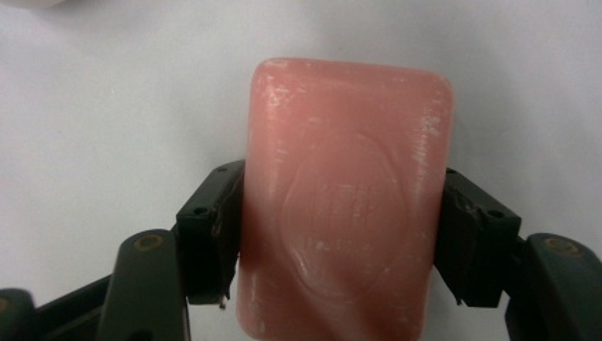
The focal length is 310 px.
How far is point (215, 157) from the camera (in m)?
0.109
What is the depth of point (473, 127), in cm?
10.9
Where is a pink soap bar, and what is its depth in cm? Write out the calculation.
Location: (349, 120)
Edge pixels: (245, 196), (437, 211)
Span in the image = √((437 − 245)² + (211 − 196)²) = 193 px
Real span ≈ 4.6 cm
Depth = focal length × real span / span in the image = 310 × 4.6 / 193 = 7.4 cm
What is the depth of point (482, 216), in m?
0.066
